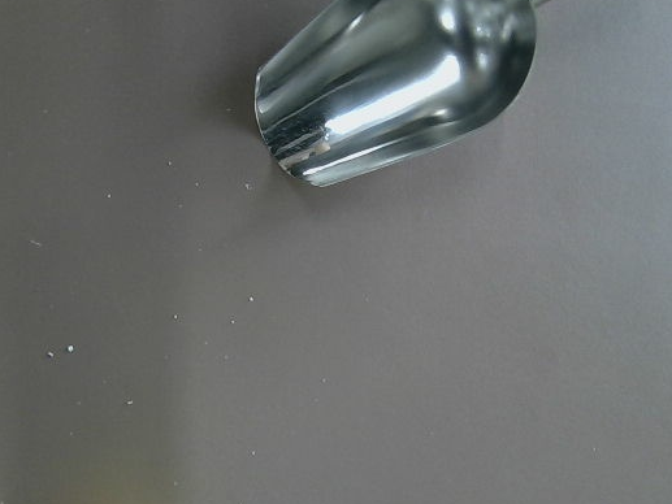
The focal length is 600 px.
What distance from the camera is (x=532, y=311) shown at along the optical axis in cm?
35.6

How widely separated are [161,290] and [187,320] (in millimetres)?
22

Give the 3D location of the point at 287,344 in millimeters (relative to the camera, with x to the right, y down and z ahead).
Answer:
(-27, 53, 341)

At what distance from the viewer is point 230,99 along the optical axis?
33.4cm

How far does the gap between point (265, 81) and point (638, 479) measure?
31.9cm

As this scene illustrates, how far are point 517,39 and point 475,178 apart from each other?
0.255 ft

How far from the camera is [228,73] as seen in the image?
1.095ft

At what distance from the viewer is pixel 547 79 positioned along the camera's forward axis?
1.160 ft

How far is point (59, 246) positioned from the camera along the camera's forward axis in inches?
12.84

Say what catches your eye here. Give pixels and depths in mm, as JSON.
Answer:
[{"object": "metal scoop", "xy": [400, 66], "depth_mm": 313}]

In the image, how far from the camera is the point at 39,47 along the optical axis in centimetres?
32.2

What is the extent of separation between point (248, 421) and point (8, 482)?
5.42 inches

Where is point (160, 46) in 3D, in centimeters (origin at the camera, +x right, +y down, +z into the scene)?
(-9.7, -11.4, 32.9)

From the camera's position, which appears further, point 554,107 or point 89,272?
point 554,107

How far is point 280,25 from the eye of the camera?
0.337m

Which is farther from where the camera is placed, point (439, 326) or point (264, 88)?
point (439, 326)

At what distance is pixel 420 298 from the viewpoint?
1.144ft

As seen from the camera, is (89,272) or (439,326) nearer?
(89,272)
